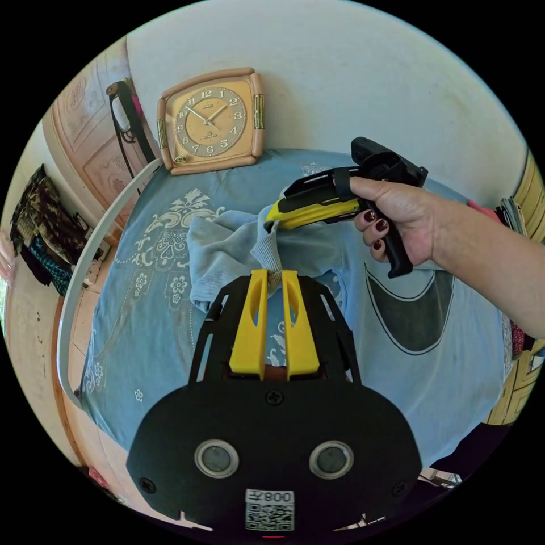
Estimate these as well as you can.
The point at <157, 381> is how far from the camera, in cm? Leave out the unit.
20.6
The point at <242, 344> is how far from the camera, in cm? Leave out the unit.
7.1
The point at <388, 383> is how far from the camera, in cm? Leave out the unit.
19.4
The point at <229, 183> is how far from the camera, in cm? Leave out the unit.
43.3
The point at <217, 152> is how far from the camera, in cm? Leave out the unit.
45.7
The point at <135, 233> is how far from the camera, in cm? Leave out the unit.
36.4
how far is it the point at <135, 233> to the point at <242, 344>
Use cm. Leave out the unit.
52.7
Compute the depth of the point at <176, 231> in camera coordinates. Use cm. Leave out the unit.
35.7
